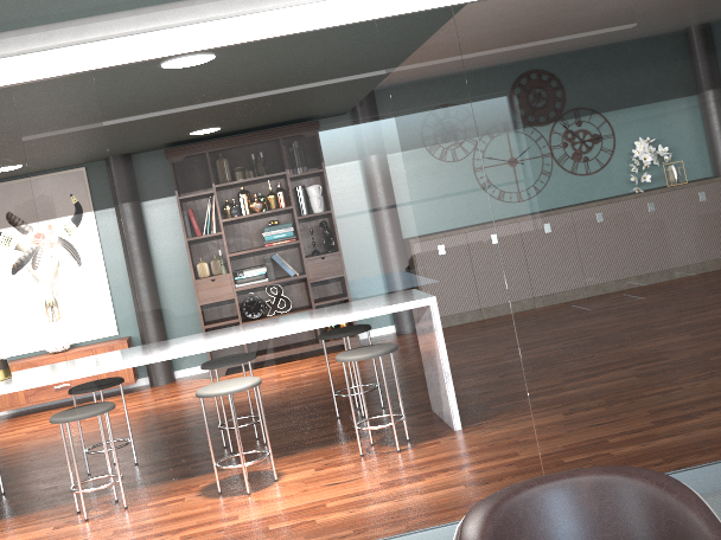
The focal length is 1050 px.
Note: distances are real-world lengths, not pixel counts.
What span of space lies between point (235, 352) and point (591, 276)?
1286mm

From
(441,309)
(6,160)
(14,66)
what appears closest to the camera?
(14,66)

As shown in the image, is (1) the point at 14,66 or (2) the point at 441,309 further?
(2) the point at 441,309

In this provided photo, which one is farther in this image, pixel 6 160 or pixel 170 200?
pixel 6 160

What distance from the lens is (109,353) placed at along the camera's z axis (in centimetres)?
359

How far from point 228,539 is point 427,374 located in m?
0.89

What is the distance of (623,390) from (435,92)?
1253 mm

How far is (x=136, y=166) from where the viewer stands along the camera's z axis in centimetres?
356

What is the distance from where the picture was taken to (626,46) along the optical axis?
3.75 meters

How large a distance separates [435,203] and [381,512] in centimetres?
109

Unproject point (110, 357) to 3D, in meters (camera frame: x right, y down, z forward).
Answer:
(-0.85, 0.30, 3.59)

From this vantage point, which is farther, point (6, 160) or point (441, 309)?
point (6, 160)

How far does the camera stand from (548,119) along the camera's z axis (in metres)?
3.73

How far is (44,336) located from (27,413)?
0.68 metres

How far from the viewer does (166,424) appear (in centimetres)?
361

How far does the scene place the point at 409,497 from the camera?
147 inches

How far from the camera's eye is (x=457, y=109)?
369cm

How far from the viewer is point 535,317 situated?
376 centimetres

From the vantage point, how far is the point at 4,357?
5472 mm

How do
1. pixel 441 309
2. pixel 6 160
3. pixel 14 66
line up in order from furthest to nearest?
pixel 6 160 > pixel 441 309 > pixel 14 66

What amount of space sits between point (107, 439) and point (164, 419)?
0.20 meters

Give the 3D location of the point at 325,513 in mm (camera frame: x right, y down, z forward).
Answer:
(-122, 841, 3695)

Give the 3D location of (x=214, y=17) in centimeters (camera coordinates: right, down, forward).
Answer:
(-49, -85, 349)
